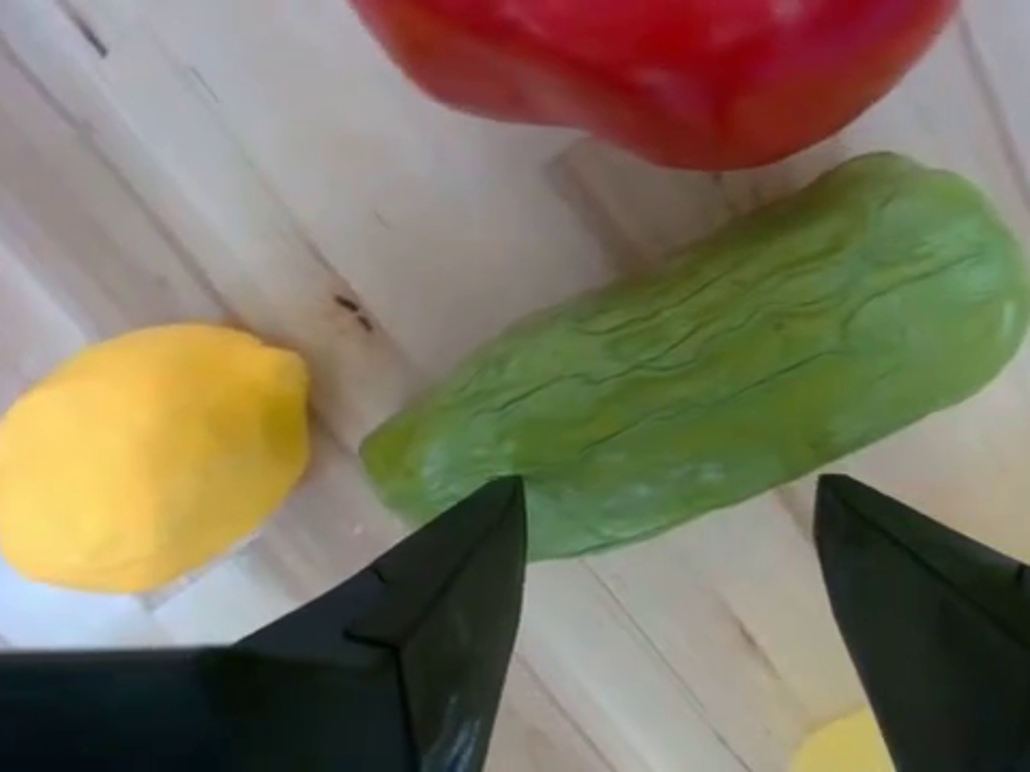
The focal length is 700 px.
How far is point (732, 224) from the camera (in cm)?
13.5
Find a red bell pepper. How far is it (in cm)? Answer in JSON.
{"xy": [661, 52], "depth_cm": 6.5}
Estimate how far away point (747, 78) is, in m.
0.07
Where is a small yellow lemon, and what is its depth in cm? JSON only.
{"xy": [138, 449], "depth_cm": 12.3}
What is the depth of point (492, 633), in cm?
8.5
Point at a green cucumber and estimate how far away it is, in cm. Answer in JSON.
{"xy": [707, 367], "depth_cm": 11.4}
